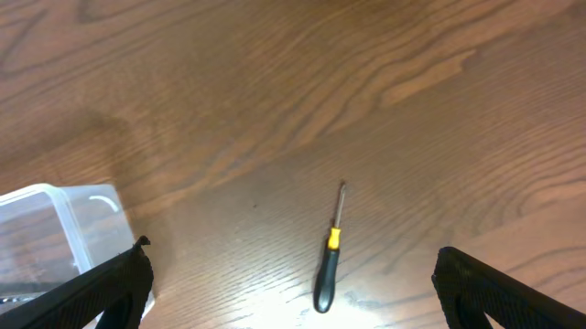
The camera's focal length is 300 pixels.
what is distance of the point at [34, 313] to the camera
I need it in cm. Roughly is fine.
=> roughly 6 centimeters
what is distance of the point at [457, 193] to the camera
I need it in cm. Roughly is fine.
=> roughly 34 centimeters
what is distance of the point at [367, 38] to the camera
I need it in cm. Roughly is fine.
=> roughly 34 centimeters
